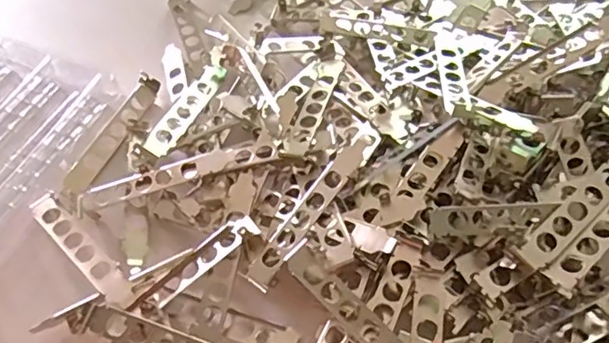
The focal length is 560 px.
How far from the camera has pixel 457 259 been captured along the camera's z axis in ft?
1.183

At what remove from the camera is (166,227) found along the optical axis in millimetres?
400

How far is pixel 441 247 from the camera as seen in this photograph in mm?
377

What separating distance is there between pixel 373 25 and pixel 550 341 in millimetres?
279

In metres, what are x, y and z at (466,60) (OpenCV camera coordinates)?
(0.128, -0.087, 0.442)

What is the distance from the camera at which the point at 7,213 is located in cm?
41.1

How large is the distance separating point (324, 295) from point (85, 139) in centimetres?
23.4

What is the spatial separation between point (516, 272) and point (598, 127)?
14.0 cm

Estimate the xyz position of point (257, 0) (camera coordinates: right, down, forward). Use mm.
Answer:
(-45, -166, 543)

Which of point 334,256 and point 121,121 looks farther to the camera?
point 121,121

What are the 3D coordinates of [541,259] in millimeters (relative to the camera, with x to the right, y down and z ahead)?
(145, 54, 344)

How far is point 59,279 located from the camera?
0.380 meters

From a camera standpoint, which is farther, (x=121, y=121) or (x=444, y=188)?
(x=121, y=121)

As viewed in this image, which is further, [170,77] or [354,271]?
[170,77]

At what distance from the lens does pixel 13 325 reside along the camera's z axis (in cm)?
36.6

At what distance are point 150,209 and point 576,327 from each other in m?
0.290

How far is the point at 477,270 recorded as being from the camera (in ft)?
1.171

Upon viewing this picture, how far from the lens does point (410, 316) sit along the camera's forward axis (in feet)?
1.109

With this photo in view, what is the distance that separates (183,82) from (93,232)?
15.4 cm

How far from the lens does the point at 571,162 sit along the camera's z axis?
38.3 centimetres

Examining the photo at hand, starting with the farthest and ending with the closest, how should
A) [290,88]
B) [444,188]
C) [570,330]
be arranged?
[290,88], [444,188], [570,330]

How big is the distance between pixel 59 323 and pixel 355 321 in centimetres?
18.8

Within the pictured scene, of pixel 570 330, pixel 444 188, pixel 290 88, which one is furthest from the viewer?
pixel 290 88
